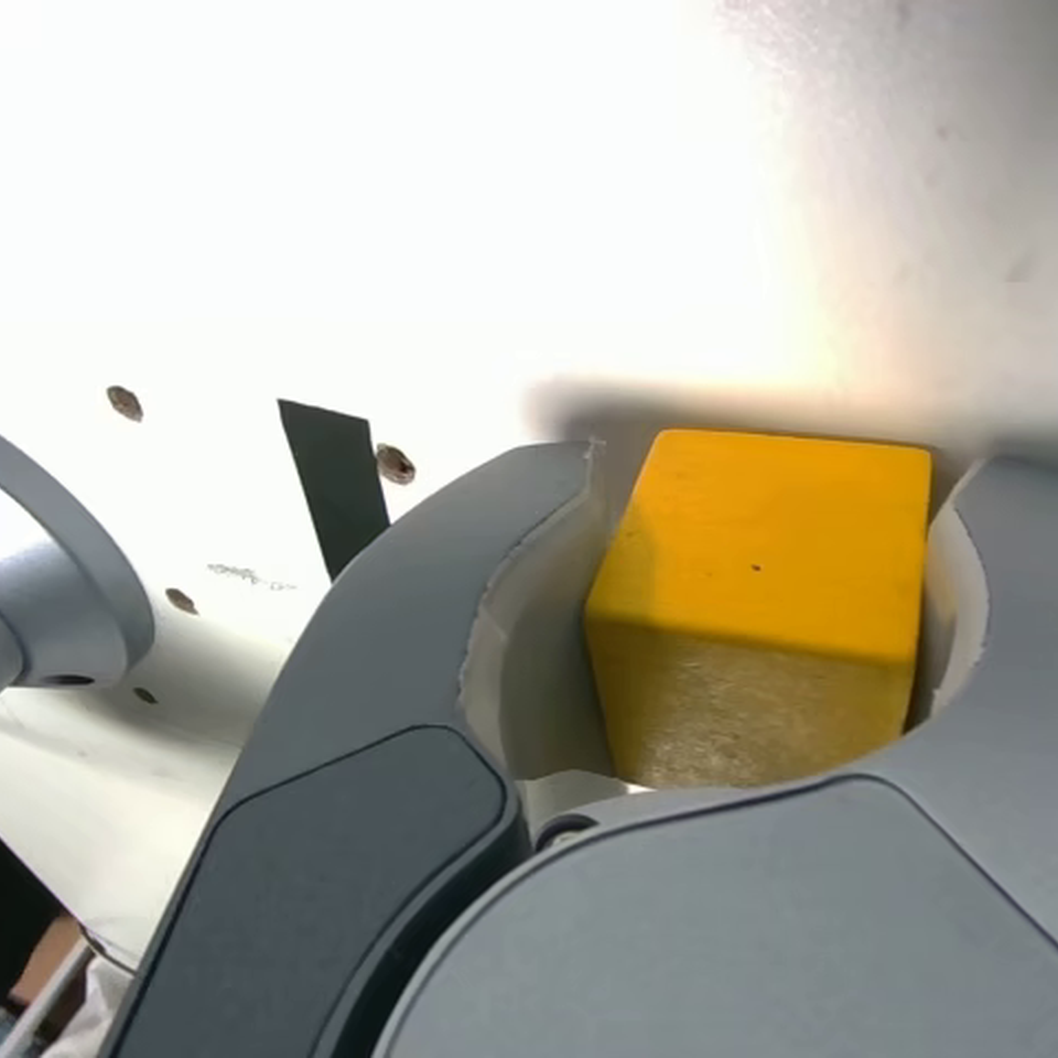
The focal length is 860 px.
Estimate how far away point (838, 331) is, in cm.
11.8
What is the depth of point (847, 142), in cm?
10.2
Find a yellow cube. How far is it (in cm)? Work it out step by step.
Pixel: (754, 594)
Edge pixels: (587, 602), (917, 625)
Size in pixels = sqrt((917 - 587)^2 + (625 - 602)^2) = 331 px
Real size: about 3.9 cm
Depth = focal length * real size / size in pixels = 860 * 3.9 / 331 = 10.1 cm
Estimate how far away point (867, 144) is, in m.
0.101
